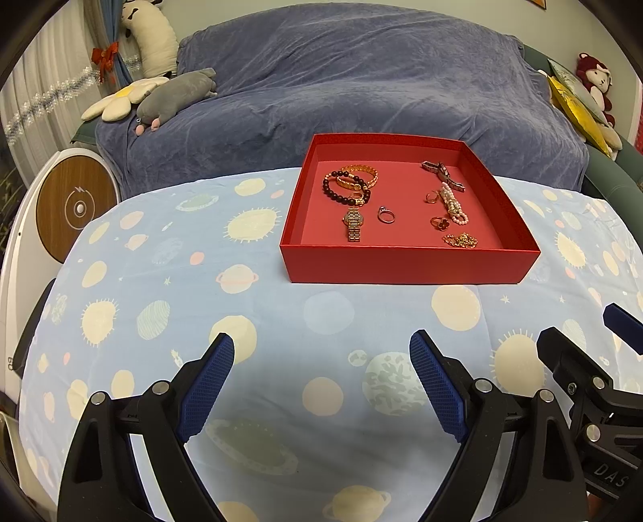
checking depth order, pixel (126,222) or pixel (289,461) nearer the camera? pixel (289,461)
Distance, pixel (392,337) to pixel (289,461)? 4.9in
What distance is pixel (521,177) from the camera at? 26.5in
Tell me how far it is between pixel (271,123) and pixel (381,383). 31.7in
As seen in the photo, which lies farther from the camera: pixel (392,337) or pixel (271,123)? pixel (271,123)
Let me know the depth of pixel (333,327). 7.9in
